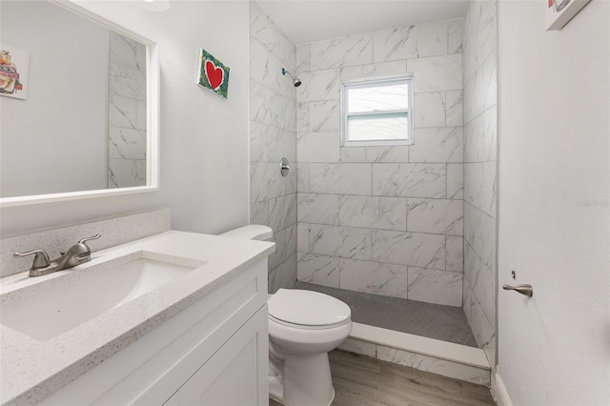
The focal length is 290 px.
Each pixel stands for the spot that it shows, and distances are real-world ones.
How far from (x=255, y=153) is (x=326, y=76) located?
1.23 meters

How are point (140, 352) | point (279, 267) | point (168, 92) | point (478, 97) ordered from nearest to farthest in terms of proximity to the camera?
point (140, 352), point (168, 92), point (478, 97), point (279, 267)

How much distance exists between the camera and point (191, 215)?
1.60m

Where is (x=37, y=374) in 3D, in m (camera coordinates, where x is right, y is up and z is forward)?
(-0.40, -0.26, 0.43)

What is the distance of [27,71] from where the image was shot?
88 centimetres

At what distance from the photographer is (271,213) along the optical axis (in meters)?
2.46

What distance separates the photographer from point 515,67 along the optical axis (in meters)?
1.23

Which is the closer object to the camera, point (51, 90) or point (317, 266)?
point (51, 90)

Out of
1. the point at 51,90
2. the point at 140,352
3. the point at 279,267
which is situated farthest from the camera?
the point at 279,267

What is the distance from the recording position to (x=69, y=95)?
3.25ft

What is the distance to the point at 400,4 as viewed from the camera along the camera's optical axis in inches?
88.3

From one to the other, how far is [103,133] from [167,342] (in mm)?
880

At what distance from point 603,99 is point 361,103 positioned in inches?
91.6

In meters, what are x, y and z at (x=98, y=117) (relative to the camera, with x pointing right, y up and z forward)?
(-0.79, 0.32, 1.09)

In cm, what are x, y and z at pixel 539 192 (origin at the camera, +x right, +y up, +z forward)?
(81, 3, 99)

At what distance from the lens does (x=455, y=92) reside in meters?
2.47

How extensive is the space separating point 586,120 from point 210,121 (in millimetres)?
1649

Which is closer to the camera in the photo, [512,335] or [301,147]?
[512,335]

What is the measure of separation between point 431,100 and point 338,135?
2.87 feet

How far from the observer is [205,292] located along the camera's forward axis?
750mm

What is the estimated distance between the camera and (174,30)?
1.42 metres

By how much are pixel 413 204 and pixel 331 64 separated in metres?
1.58

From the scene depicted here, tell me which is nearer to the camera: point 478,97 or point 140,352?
point 140,352
